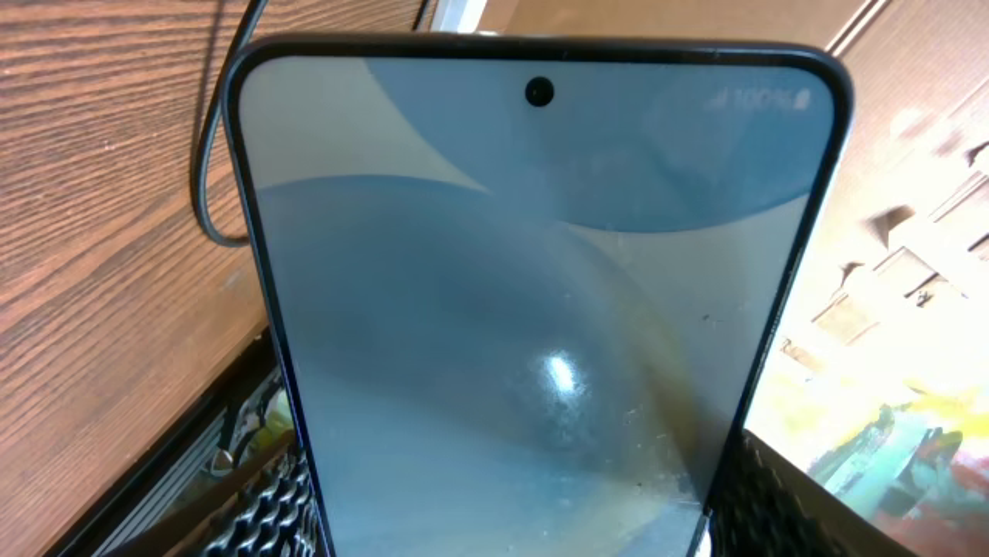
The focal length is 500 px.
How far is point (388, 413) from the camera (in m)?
0.081
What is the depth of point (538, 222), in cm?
6.5
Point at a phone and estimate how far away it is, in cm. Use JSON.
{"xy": [533, 200], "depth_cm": 6.3}
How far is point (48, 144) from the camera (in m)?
0.138
